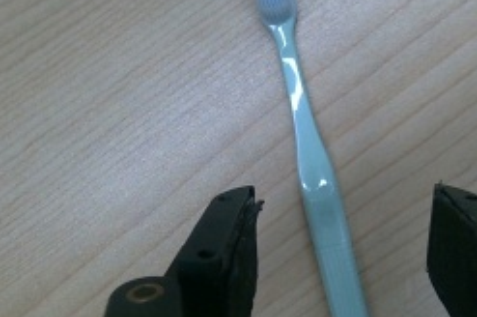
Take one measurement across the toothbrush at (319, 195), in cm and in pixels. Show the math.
Physical size ~ 1.3 cm
Opposite edges: (303, 199), (339, 191)
Apparent size = sqrt((339 - 303)**2 + (199 - 191)**2) = 37 px
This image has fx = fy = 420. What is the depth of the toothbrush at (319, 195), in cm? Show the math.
Depth = focal length * physical size / apparent size = 420 * 1.3 / 37 = 14.8 cm
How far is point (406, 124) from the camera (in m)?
0.142
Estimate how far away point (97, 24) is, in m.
0.140
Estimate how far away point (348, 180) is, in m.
0.145
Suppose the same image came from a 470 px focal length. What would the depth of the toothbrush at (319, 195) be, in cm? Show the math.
Depth = focal length * physical size / apparent size = 470 * 1.3 / 37 = 16.5 cm
